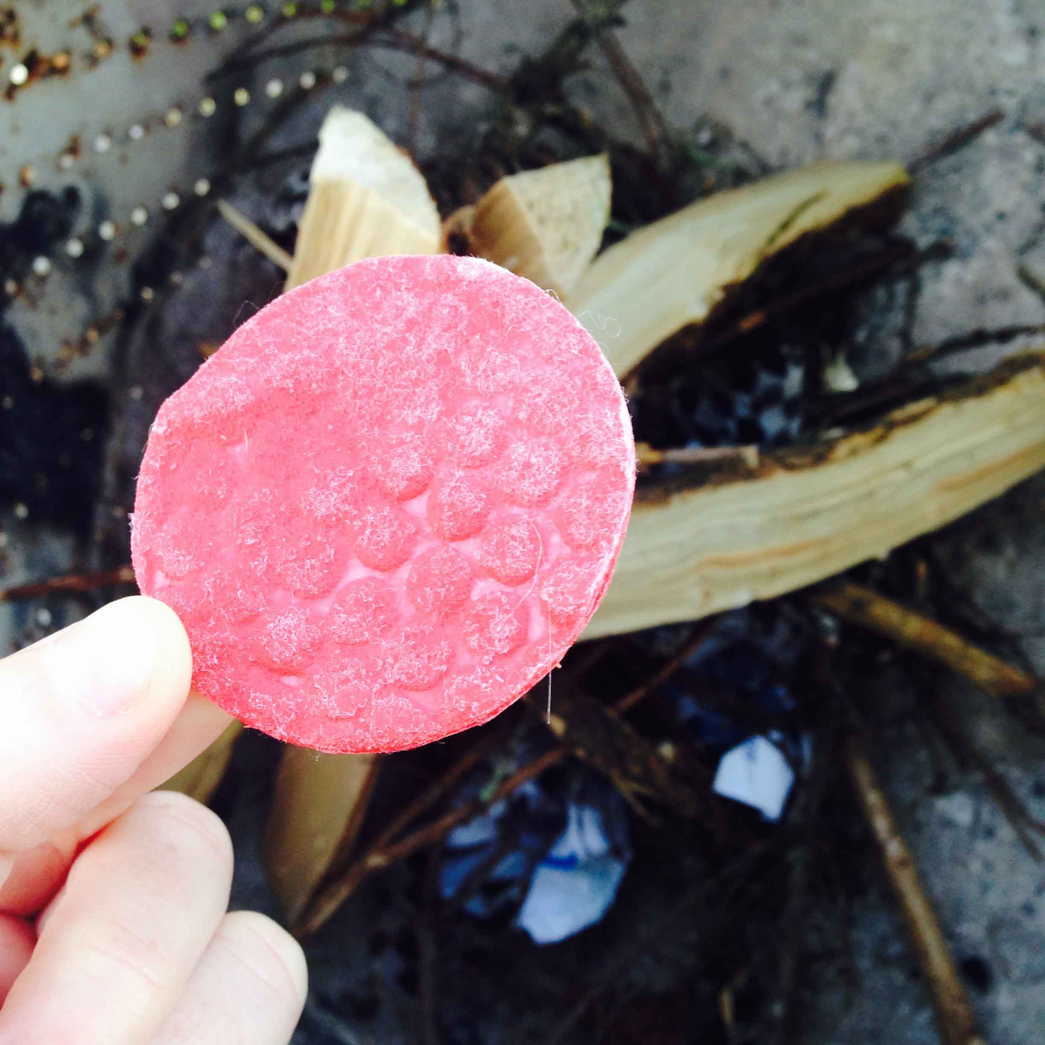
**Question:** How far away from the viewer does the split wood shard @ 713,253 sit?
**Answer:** 38.6 cm

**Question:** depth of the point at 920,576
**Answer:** 44.4 cm

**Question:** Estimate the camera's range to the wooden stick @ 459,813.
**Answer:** 41.5 cm

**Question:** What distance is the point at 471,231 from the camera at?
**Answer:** 38.6 cm

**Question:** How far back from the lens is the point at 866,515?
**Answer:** 38.4 cm

